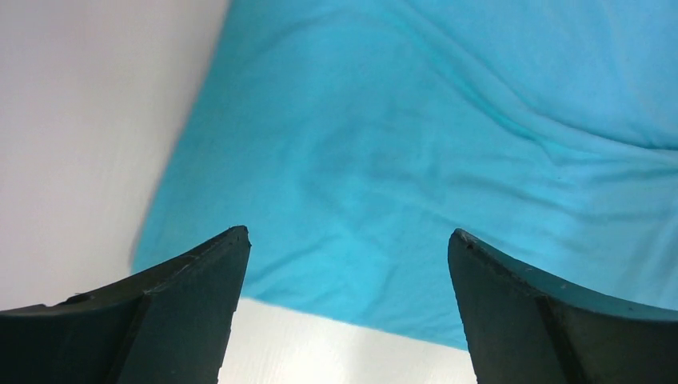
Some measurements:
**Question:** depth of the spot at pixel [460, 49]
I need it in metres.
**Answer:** Estimated at 0.26 metres.

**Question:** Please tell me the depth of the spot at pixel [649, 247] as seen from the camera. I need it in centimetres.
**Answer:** I'd estimate 36 centimetres.

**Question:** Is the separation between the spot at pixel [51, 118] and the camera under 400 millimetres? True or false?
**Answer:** True.

